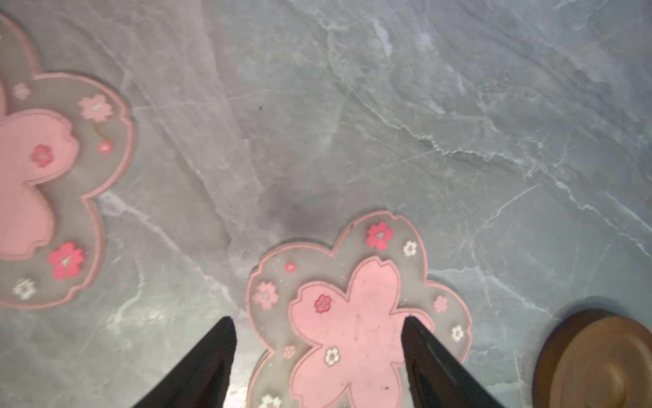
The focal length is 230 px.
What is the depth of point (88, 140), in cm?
12.9
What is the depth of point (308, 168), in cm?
14.7
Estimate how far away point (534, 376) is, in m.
0.169
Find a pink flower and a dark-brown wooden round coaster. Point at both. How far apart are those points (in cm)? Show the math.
Pink flower: pixel (379, 233), depth ≈ 15.2 cm
Dark-brown wooden round coaster: pixel (589, 384), depth ≈ 16.7 cm
Offset across the image ≈ 18.9 cm
Depth offset = 16.7 − 15.2 = 1.5 cm
Total distance = √(offset across the image² + depth offset²) = √(18.9² + 1.5²) = 19.0 cm
